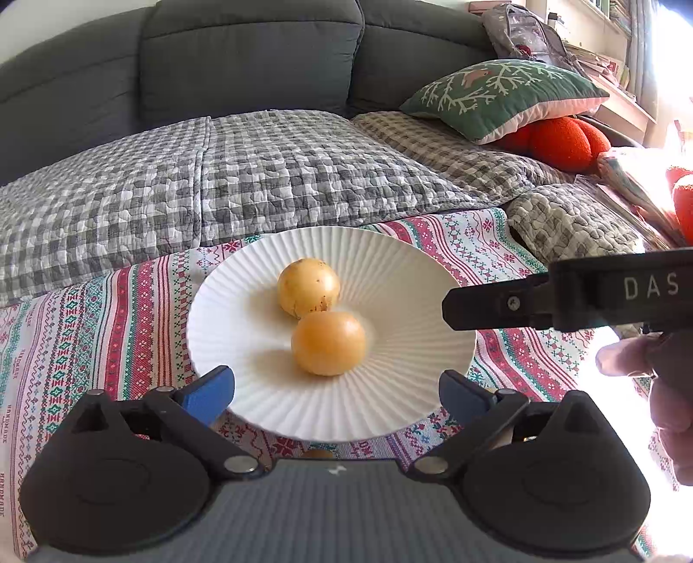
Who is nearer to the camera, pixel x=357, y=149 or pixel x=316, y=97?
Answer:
pixel x=357, y=149
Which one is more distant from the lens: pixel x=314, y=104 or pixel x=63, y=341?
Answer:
pixel x=314, y=104
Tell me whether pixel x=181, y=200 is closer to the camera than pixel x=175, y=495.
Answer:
no
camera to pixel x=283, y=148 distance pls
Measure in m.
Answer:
0.436 meters
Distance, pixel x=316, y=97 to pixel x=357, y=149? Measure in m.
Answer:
0.384 meters
